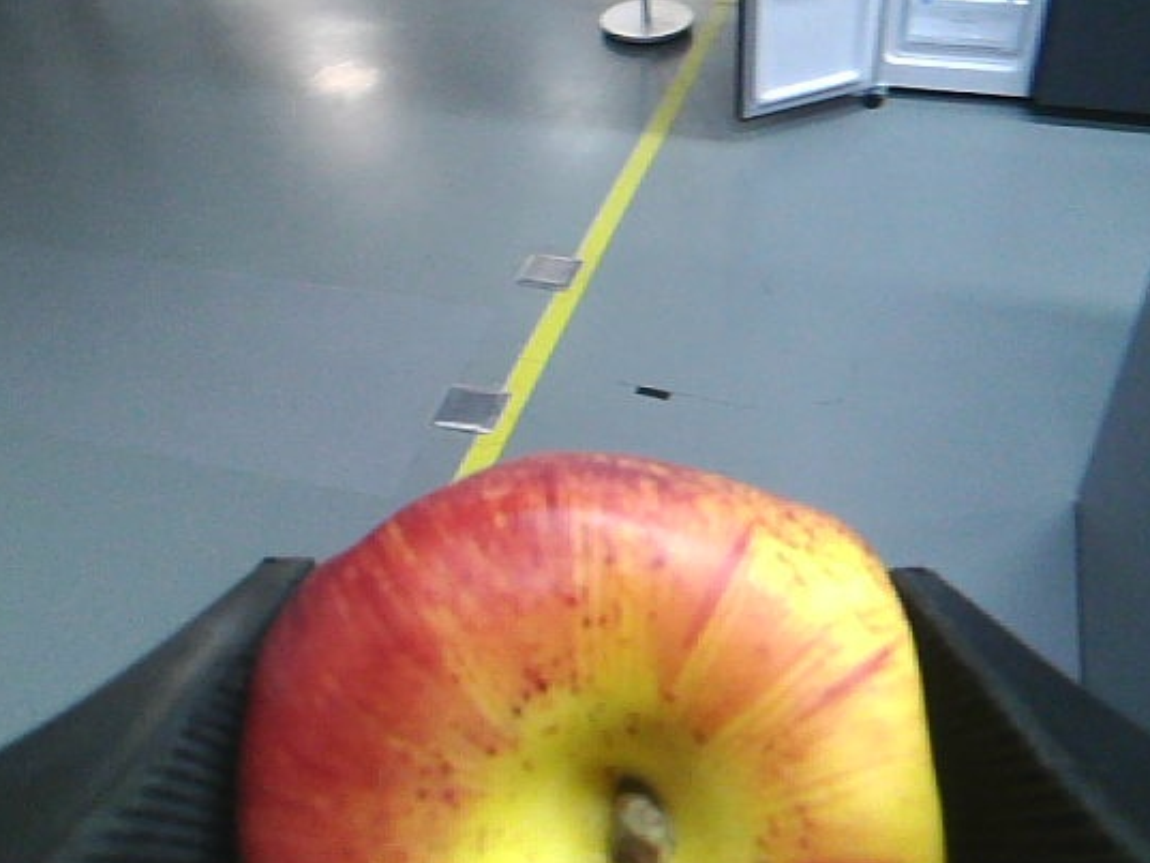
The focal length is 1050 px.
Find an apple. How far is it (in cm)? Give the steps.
Pixel: (598, 686)
Edges: (251, 688), (919, 688)
Span in pixels = 919 - 251 = 668 px
Actual span ≈ 6.1 cm
Distance = focal length · actual span / span in pixels = 1050 · 6.1 / 668 = 9.6 cm
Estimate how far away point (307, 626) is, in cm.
9.8
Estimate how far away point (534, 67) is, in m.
2.999
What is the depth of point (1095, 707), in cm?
9.1
